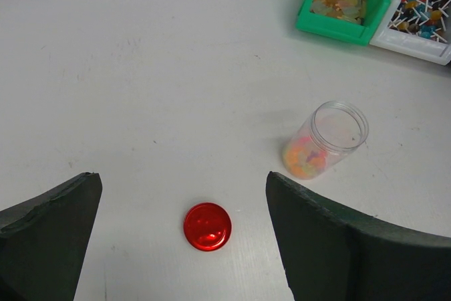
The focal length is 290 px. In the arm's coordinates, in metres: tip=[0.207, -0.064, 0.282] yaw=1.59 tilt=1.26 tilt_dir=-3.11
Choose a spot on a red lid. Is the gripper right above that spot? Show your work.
Red lid: pixel (206, 220)
Spot straight below the gripper: (189, 229)
Offset right in the image ≈ 0.024 m
Offset up in the image ≈ 0.012 m
Image right, in the arm's axes = (cos(yaw), sin(yaw)) = (cos(1.59), sin(1.59)) = (-0.019, 1.000)
Image up, in the arm's axes = (-sin(yaw), cos(yaw)) = (-1.000, -0.019)
Move = offset right × image right + offset up × image up = 0.024 × (-0.019, 1.000) + 0.012 × (-1.000, -0.019) = (-0.012, 0.024) m
New position = tip + move = (0.207, -0.064) + (-0.012, 0.024) = (0.195, -0.040) m
Distance to move = √((-0.012)² + 0.024²) = 0.027 m
Lined up (within 0.02 m)? 0.027 ≥ 0.02, so no
